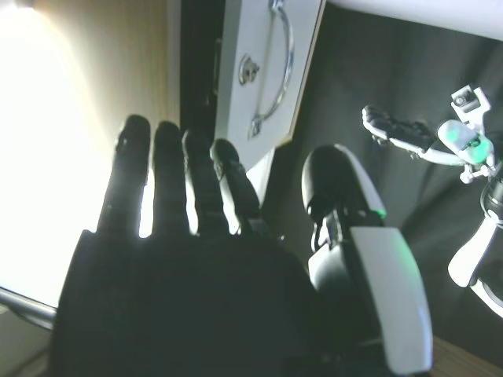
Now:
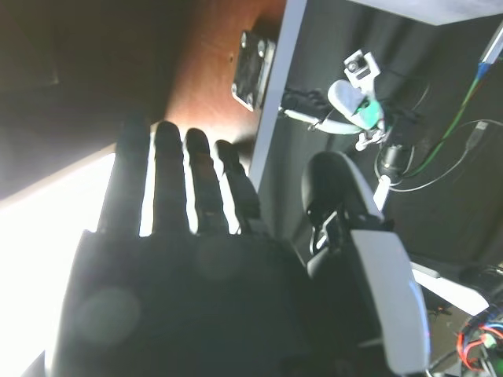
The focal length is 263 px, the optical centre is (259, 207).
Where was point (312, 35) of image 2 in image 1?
[419, 70]
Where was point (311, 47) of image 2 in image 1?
[417, 81]
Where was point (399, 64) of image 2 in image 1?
out of view
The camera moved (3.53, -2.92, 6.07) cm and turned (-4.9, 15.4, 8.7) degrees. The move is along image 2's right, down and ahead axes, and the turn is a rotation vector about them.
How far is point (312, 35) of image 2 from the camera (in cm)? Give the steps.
Match in image 1: (419, 70)
Lens distortion: small
Without the rotation = (419, 70) rotated by (4.9, -15.4, -8.7) degrees = (318, 40)
Shift in x = 318 − 312 = 6 px, too small to triangulate
Estimated depth ≈ 69.8 cm
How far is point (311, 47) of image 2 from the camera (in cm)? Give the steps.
Match in image 1: (417, 81)
Lens distortion: small
Without the rotation = (417, 81) rotated by (4.9, -15.4, -8.7) degrees = (317, 51)
Shift in x = 317 − 311 = 6 px, too small to triangulate
Estimated depth ≈ 71.4 cm
